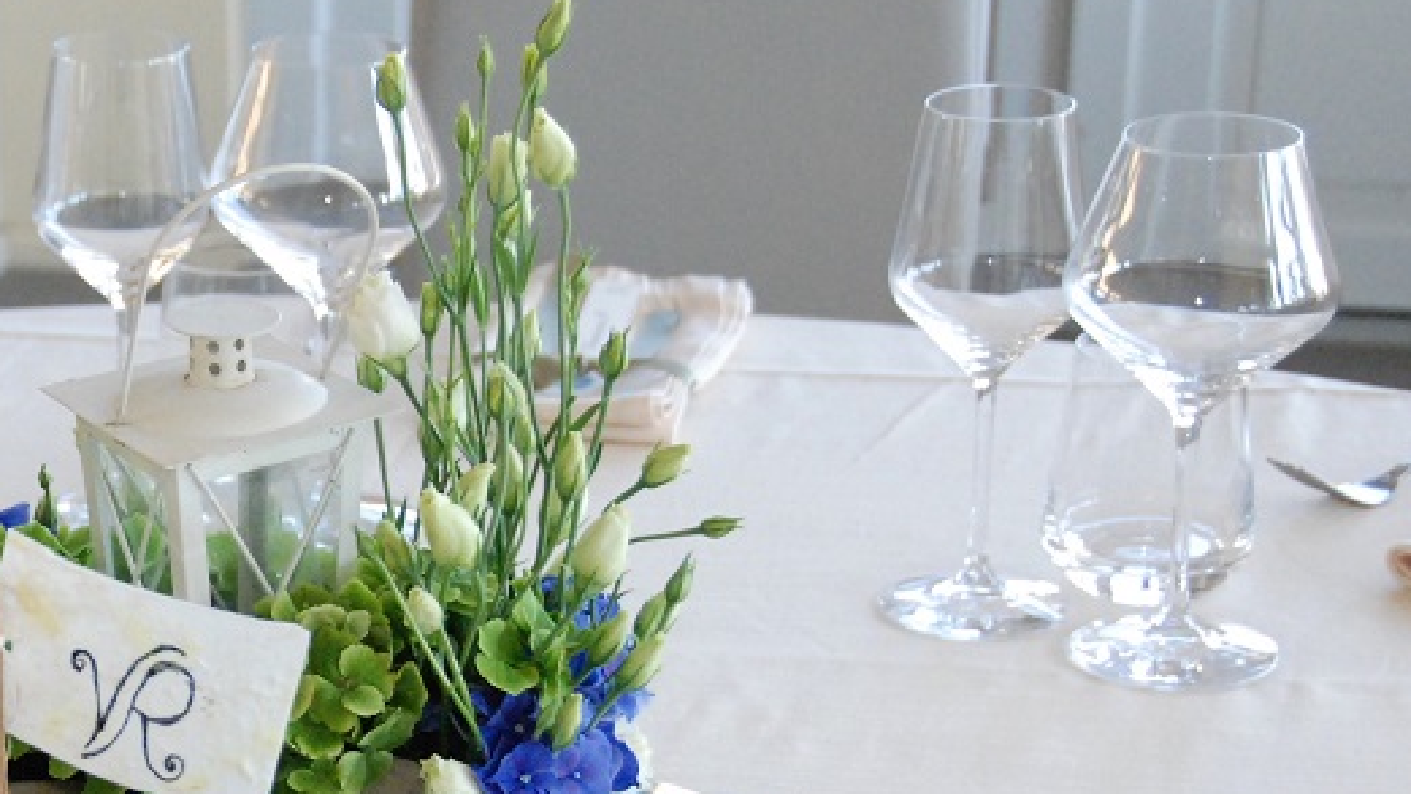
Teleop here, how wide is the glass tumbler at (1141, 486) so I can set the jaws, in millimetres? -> 86 millimetres
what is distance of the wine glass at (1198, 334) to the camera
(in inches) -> 58.3 inches
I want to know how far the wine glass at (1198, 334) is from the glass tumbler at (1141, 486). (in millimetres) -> 148 millimetres
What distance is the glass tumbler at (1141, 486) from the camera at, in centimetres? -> 162.0 centimetres
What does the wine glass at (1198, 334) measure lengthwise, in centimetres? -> 20.0 centimetres
